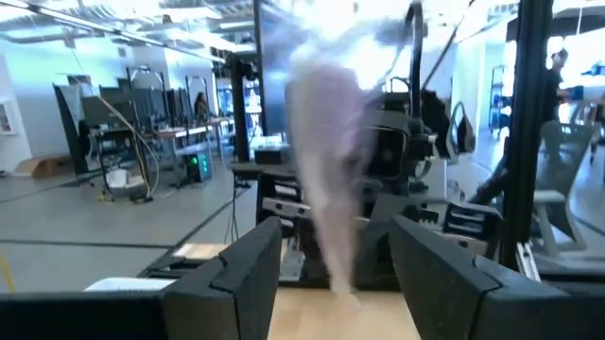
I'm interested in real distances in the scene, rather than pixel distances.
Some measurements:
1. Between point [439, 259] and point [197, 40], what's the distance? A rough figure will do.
Approximately 589 cm.
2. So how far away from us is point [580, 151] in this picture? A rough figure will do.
Approximately 176 cm.
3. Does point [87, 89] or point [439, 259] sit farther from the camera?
Point [87, 89].
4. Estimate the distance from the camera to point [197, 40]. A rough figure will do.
Approximately 517 cm.
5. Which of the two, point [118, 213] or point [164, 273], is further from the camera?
Point [118, 213].
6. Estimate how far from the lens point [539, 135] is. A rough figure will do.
Approximately 48 cm.
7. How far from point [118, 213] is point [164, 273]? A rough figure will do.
Approximately 359 cm.
